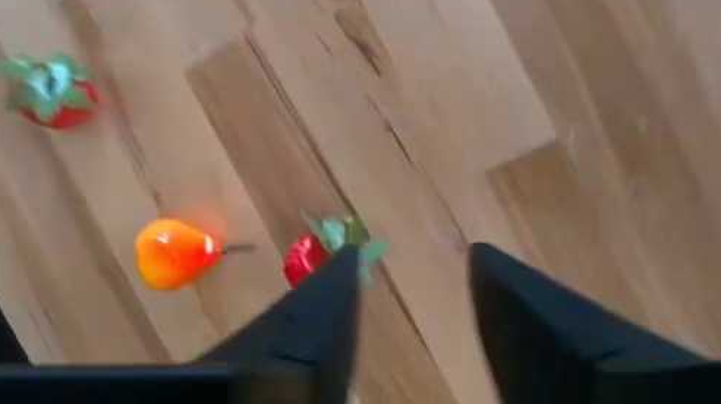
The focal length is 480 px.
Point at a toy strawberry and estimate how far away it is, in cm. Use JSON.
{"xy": [56, 100], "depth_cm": 20.3}
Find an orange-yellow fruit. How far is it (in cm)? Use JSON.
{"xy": [178, 251], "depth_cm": 20.5}
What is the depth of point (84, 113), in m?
0.22
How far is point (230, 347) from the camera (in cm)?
6.1
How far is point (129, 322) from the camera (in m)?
0.25
